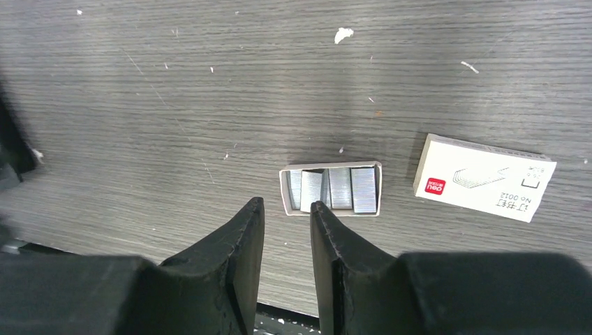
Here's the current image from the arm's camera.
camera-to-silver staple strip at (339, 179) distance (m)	0.181
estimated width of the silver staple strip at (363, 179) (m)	0.013
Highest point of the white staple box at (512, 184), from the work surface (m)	0.018
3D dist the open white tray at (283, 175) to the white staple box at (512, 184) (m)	0.117
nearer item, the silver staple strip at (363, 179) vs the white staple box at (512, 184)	white staple box
